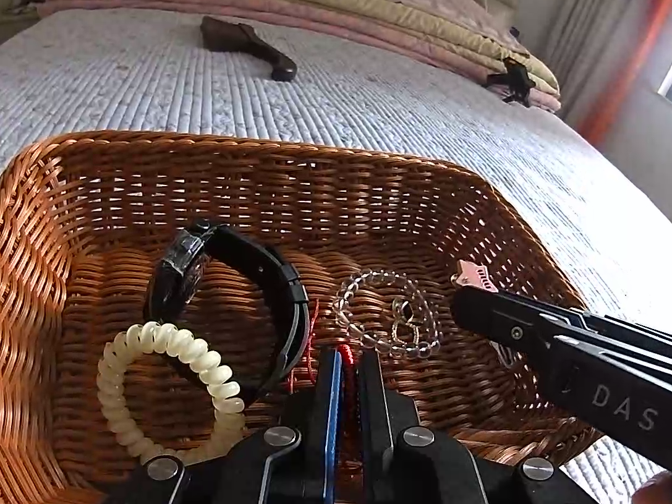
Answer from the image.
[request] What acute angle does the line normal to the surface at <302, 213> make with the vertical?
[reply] Approx. 70 deg.
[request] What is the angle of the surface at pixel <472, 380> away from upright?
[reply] Approx. 84 deg.
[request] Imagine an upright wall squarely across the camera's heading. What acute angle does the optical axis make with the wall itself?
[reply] Approx. 51 deg.
